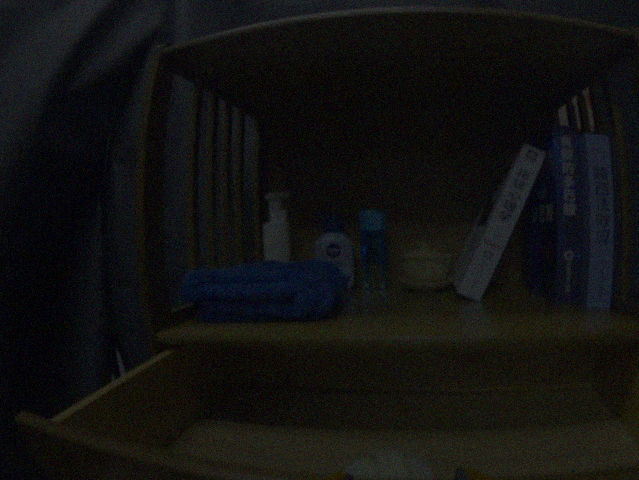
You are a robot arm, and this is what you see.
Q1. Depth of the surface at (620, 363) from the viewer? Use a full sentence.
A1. The surface at (620, 363) has a depth from the camera of 13.2 inches.

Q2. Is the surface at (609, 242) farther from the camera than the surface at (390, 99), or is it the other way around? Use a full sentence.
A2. Of the surface at (609, 242) and the surface at (390, 99), the one sitting further away is the surface at (390, 99).

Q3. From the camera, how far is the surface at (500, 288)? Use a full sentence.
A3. The surface at (500, 288) lies at roughly 23.4 inches from the camera.

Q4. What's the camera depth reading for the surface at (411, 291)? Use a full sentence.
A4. The camera sees the surface at (411, 291) at a depth of 24.1 inches.

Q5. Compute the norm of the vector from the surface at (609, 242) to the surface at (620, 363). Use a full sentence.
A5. Taking depth into account, the surface at (609, 242) and the surface at (620, 363) are 6.9 inches apart.

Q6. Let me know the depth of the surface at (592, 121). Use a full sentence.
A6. From the viewpoint of this photo, the surface at (592, 121) is 18.2 inches away.

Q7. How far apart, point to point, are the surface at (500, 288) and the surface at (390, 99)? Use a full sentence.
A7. The estimated distance from the surface at (390, 99) to the surface at (500, 288) is 16.2 inches.

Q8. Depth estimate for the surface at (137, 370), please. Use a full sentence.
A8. Measured from the camera, the surface at (137, 370) is 14.1 inches away.

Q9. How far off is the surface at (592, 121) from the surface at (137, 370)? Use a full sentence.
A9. Measured point to point, the surface at (137, 370) and the surface at (592, 121) are 26.0 inches apart.

